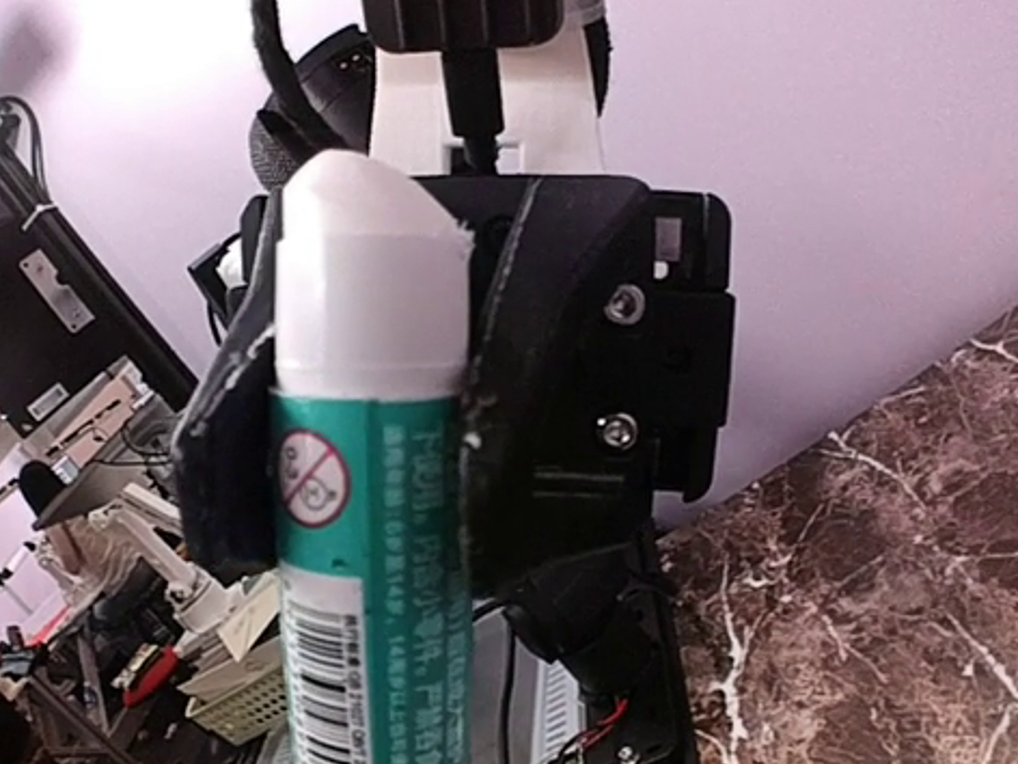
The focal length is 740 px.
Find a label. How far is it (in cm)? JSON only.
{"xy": [369, 499], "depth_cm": 7.3}
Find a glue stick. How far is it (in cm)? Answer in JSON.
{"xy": [374, 255], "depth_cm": 7.1}
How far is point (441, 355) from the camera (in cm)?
7.4
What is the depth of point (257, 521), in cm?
7.8
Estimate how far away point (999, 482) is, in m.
0.410
